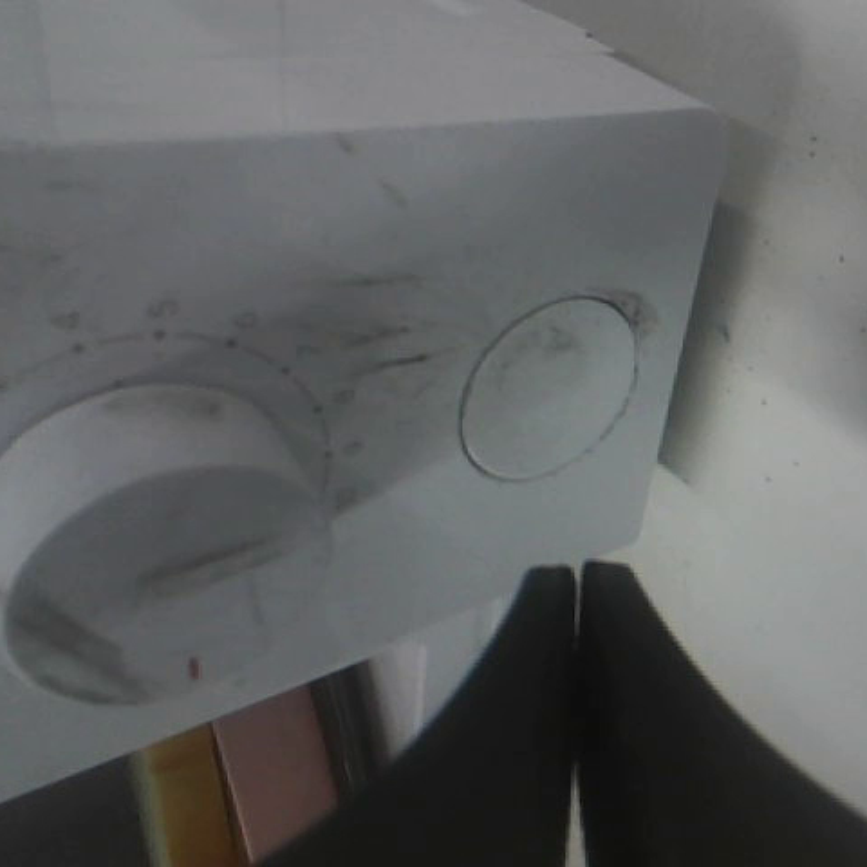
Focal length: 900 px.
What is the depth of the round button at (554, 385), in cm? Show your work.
Actual span ≈ 3.5 cm
Edge pixels: (474, 465), (624, 316)
Span in the image = √((624 - 474)² + (465 - 316)²) = 211 px
Depth = focal length × actual span / span in the image = 900 × 3.5 / 211 = 14.9 cm
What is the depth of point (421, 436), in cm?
13.7
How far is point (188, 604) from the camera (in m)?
0.107
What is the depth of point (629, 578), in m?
0.113
